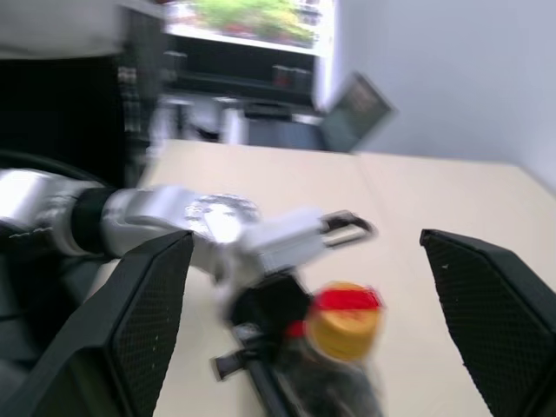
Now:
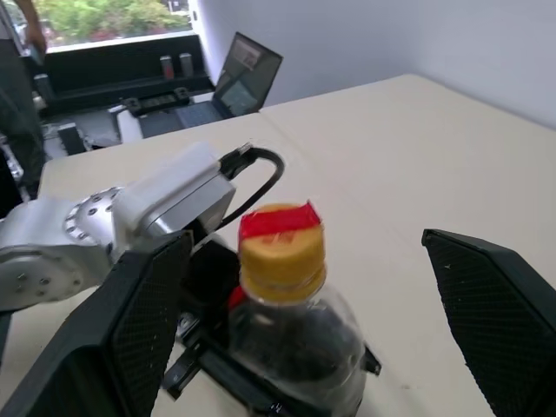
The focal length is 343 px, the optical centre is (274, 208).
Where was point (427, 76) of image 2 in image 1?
[530, 173]
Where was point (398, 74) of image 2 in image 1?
[500, 160]
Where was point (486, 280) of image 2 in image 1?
on the gripper
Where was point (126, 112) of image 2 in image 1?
[240, 112]
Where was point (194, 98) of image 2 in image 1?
[298, 118]
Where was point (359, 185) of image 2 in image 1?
[427, 258]
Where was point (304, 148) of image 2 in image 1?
[387, 205]
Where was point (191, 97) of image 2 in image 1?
[296, 116]
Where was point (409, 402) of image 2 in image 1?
out of view
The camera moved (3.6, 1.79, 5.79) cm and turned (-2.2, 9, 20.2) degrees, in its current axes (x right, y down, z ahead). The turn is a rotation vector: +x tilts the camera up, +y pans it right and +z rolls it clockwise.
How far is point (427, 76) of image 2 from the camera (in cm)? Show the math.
Match in image 1: (530, 173)
Lens distortion: small
With the camera's turn undone = (530, 173) rotated by (2.2, -9, -20.2) degrees = (430, 93)
Shift in y = 93 - 76 = 17 px
Pixels from centre = 93 - 208 = -115 px
Depth = (focal length * move down - pixels from centre * move ahead) / shift = (343 * 1.79 - (-115) * 5.79) / 17 = (613.97 - (-665.85)) / 17 = 1279.82 / 17 = 75.3 cm
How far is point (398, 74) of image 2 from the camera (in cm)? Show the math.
Match in image 1: (500, 160)
Lens distortion: small
With the camera's turn undone = (500, 160) rotated by (2.2, -9, -20.2) degrees = (403, 90)
Shift in y = 90 - 74 = 16 px
Pixels from centre = 90 - 208 = -118 px
Depth = (focal length * move down - pixels from centre * move ahead) / shift = (343 * 1.79 - (-118) * 5.79) / 16 = (613.97 - (-683.22)) / 16 = 1297.19 / 16 = 81.1 cm
